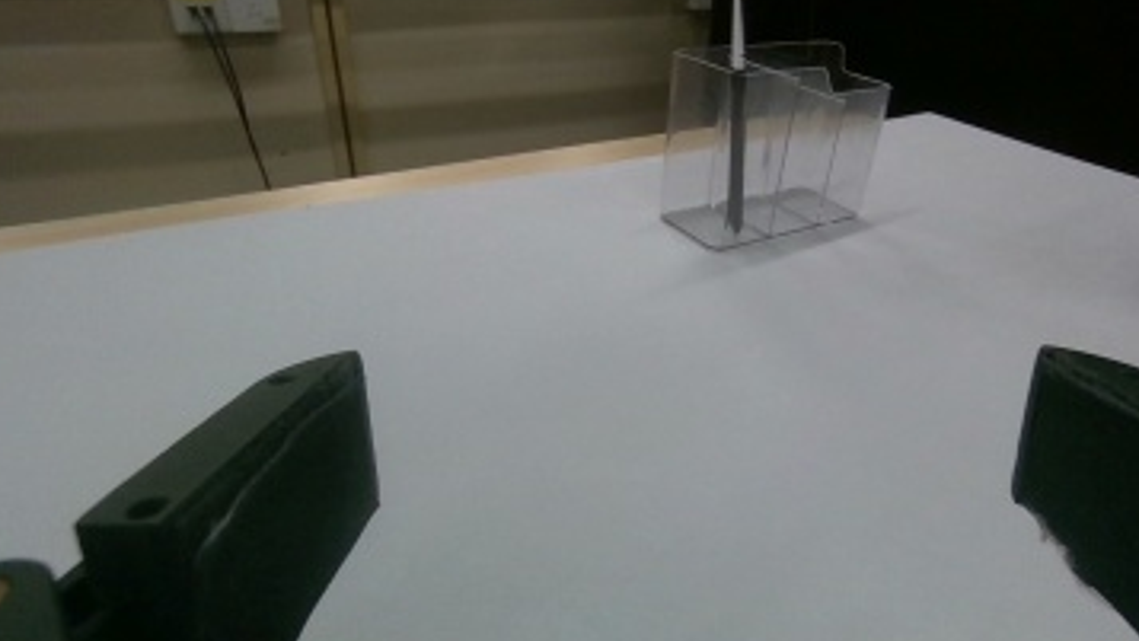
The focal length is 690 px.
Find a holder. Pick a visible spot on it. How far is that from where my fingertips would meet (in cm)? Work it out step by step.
Where the fingertips would meet: pixel (685, 378), depth: about 11.4 cm
Holder: pixel (780, 141), depth: about 38.2 cm
Forward = object depth - fingertip depth = 38.2 - 11.4 = 26.8 cm
Right of the fingertips: about 7.5 cm
Down from the fingertips: about -11.3 cm
Straight-line distance = sqrt(forward^2 + right^2 + down^2) = sqrt(26.8^2 + 7.5^2 + (-11.3)^2) = 30.0 cm
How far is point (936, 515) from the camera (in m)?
0.237
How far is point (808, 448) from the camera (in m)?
0.262
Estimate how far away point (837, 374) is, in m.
0.304
